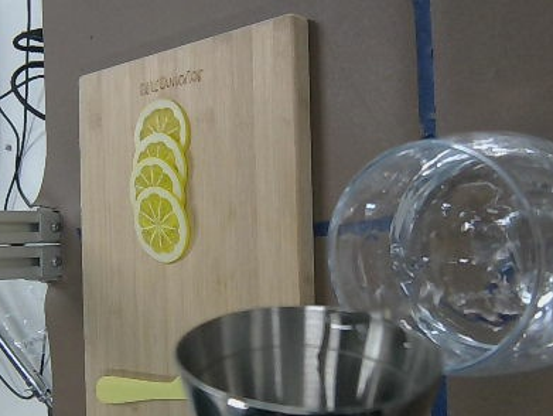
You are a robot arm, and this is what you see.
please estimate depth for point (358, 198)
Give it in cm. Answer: 20 centimeters
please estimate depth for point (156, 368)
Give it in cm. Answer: 51 centimeters
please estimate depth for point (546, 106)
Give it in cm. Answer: 35 centimeters
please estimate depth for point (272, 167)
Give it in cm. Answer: 45 centimeters
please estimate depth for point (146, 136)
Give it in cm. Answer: 51 centimeters
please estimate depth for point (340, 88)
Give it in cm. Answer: 43 centimeters
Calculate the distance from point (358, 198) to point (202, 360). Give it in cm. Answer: 7 centimeters
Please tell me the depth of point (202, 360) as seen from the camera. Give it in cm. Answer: 19 centimeters
